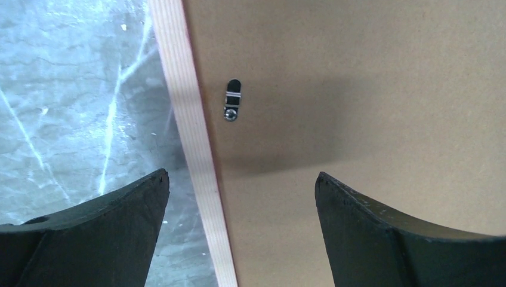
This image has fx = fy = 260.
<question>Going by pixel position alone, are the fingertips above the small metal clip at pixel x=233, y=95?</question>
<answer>No</answer>
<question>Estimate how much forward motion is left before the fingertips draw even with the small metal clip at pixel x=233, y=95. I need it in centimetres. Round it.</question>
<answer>Approximately 4 cm</answer>
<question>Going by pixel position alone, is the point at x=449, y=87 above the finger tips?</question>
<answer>Yes</answer>
